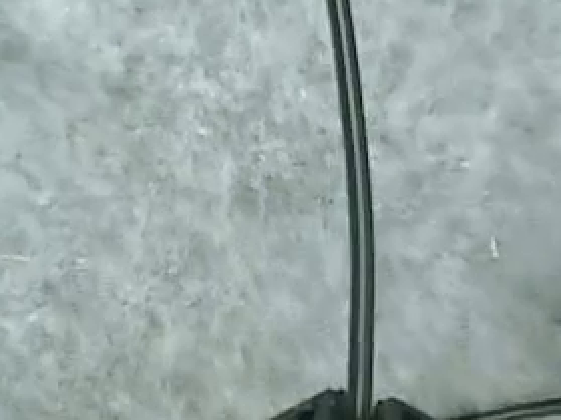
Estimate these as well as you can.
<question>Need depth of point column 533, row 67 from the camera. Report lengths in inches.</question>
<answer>7.4 in</answer>
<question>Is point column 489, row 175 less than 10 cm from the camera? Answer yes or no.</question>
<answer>No</answer>
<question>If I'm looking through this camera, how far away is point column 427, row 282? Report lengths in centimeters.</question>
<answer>20.0 cm</answer>
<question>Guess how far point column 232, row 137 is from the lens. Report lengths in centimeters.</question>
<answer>19.5 cm</answer>
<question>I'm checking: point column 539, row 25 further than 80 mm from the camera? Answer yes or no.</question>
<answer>Yes</answer>
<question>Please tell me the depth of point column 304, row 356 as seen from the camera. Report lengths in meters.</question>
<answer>0.206 m</answer>
